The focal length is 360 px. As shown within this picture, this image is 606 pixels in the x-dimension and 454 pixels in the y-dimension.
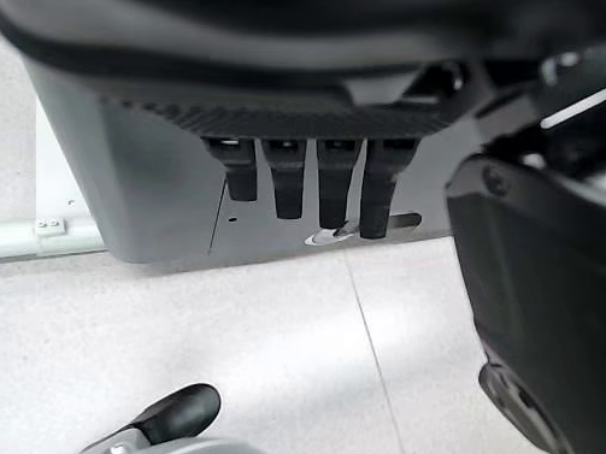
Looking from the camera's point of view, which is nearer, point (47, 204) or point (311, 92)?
point (311, 92)

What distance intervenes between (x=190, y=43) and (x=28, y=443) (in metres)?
0.579

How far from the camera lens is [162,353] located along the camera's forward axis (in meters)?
0.512

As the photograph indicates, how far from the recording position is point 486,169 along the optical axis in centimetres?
6.1

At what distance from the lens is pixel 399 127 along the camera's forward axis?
0.233 feet

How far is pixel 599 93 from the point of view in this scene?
0.050 meters

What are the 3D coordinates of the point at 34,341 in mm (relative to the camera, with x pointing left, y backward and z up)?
(351, -474, -150)

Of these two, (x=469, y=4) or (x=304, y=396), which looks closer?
(x=469, y=4)

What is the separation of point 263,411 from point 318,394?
0.089 metres

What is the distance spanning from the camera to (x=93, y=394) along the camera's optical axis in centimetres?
47.2

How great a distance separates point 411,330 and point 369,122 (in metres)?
0.633

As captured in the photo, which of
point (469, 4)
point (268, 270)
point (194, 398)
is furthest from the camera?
point (268, 270)

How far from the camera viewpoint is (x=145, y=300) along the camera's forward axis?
531 millimetres

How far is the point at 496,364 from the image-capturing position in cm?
7.5

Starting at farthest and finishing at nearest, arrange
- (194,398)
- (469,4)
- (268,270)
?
(268,270) → (194,398) → (469,4)

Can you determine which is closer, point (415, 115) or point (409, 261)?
point (415, 115)

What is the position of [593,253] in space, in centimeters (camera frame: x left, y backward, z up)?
(-4.1, -5.1, -0.4)

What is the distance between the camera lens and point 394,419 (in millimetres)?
571

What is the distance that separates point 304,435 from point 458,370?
1.001 ft

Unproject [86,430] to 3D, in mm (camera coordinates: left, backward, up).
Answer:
(277, -456, -260)

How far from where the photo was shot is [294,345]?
1.872 ft

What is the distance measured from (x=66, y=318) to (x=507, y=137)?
22.73 inches
